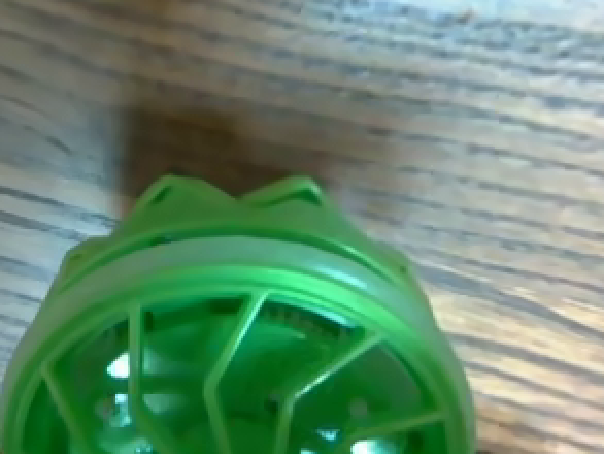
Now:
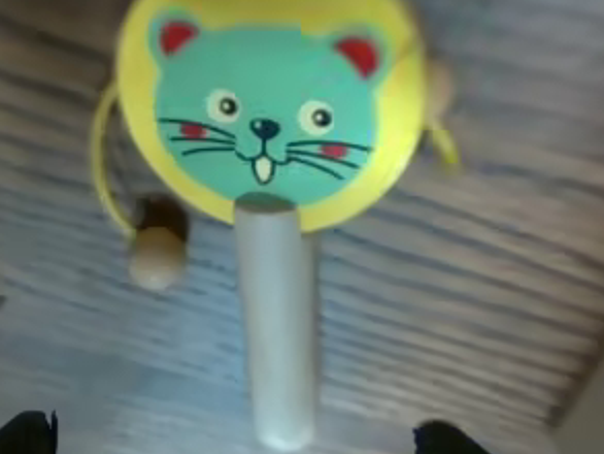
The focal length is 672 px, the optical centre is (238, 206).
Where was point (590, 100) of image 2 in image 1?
out of view
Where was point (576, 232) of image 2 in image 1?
out of view
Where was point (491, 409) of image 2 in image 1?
out of view
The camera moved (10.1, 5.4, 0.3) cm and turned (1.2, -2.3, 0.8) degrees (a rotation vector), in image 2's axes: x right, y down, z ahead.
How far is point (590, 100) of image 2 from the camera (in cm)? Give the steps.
Match in image 1: out of view, so can't triangulate
Estimated depth: about 11.7 cm
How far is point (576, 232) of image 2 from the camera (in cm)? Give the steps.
Match in image 1: out of view, so can't triangulate
Estimated depth: about 12.9 cm
